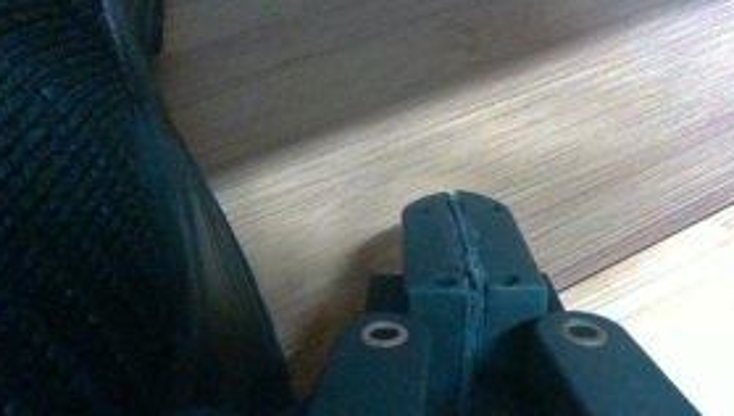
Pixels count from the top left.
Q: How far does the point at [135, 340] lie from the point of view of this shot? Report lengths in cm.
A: Somewhere near 8.1 centimeters.
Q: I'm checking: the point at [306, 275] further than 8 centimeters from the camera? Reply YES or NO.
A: YES
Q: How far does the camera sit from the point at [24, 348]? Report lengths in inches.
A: 2.8 inches or so.
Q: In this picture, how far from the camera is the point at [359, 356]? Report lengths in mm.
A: The point at [359, 356] sits about 66 millimeters away.
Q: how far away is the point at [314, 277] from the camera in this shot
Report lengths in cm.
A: Maybe 11.5 centimeters.
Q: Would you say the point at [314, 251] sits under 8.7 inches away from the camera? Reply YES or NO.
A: YES
